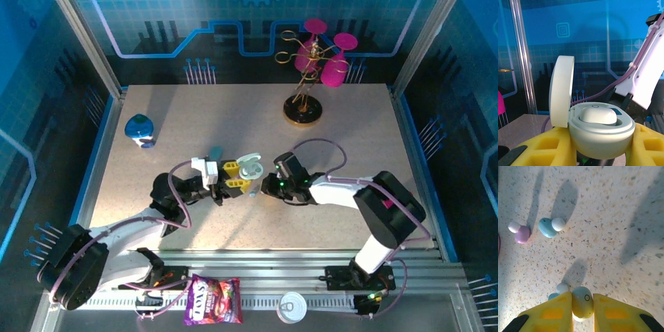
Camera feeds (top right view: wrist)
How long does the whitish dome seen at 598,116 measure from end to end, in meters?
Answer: 0.021
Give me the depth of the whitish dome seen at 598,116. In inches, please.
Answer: 2.8
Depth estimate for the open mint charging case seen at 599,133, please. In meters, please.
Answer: 0.063
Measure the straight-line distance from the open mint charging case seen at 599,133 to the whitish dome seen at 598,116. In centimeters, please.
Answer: 1.1
